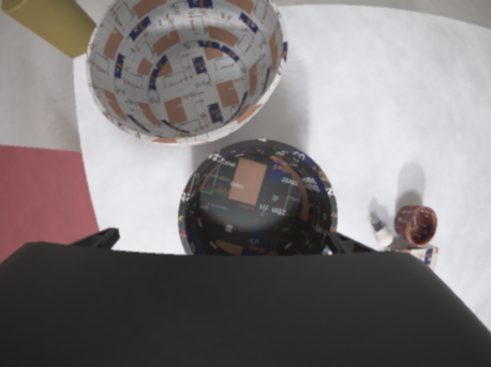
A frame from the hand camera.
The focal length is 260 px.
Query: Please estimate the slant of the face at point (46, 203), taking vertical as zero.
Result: 0°
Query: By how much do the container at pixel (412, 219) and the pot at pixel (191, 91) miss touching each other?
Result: 20 centimeters
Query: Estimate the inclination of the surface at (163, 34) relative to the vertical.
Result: 14°
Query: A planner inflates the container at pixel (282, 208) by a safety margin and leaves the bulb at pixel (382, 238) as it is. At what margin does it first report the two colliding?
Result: 8 centimeters
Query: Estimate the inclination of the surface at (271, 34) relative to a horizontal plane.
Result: 86°
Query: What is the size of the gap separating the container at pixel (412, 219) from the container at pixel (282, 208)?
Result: 11 centimeters
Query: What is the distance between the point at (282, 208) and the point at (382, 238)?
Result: 12 centimeters
